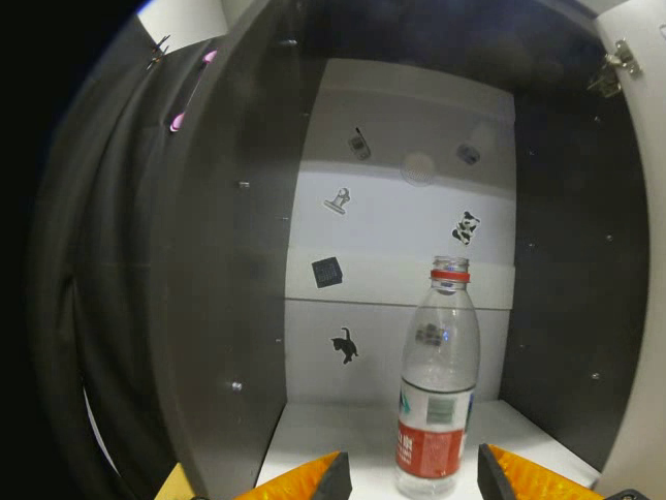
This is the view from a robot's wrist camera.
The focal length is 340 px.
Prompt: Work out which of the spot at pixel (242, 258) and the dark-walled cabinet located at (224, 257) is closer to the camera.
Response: The dark-walled cabinet located at (224, 257).

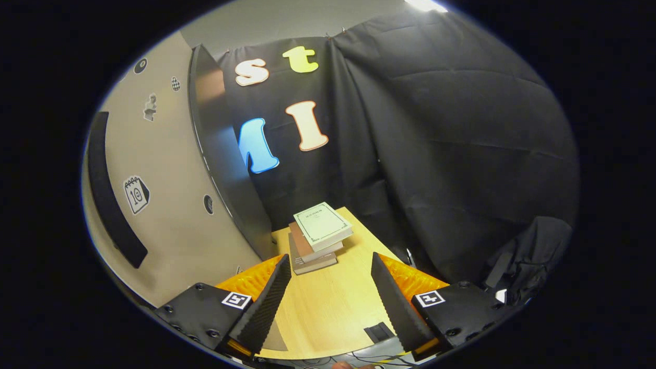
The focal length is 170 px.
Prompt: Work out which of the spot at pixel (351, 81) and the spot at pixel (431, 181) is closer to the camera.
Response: The spot at pixel (431, 181).

